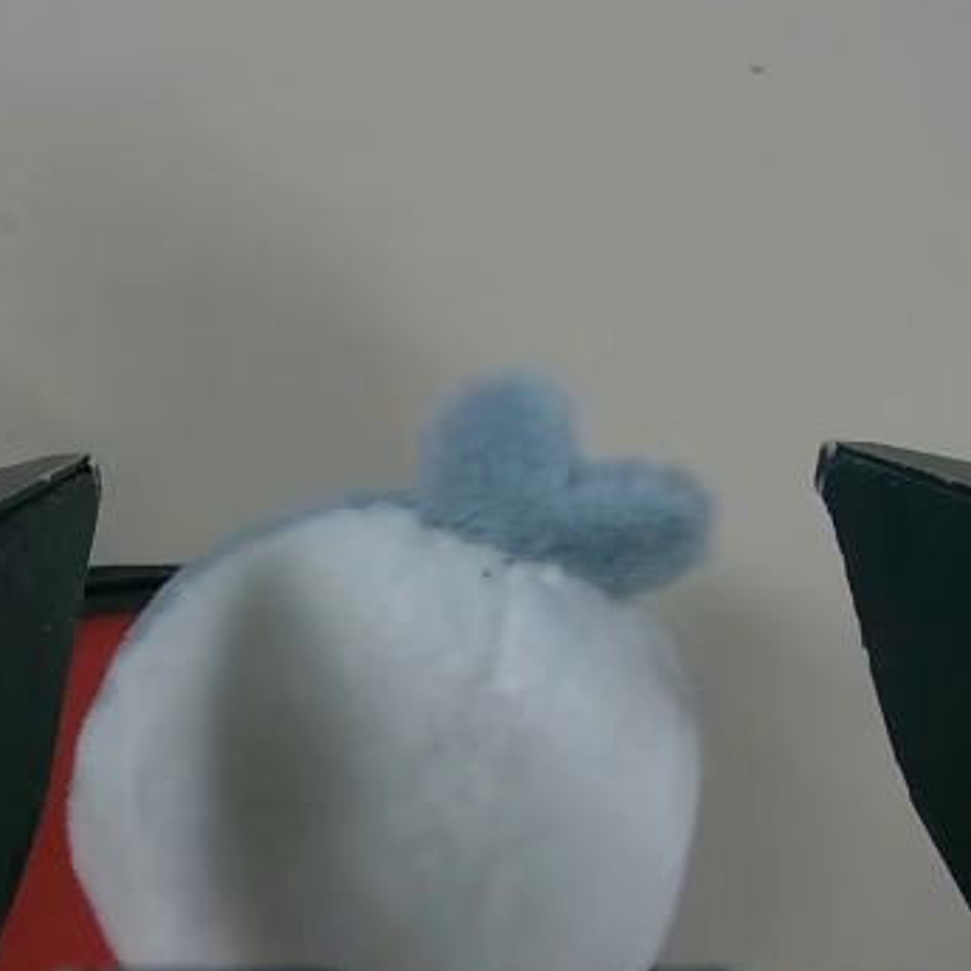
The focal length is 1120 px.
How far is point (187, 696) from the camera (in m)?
0.11
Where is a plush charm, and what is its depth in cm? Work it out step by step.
Pixel: (389, 755)
Edge pixels: (100, 697), (694, 721)
Apparent span = √((694 − 100)² + (721 − 697)²) = 594 px
Real span ≈ 6.7 cm
Depth = focal length × real span ÷ apparent span = 1120 × 6.7 ÷ 594 = 12.6 cm
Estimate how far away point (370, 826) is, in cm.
11.1
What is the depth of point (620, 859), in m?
0.12
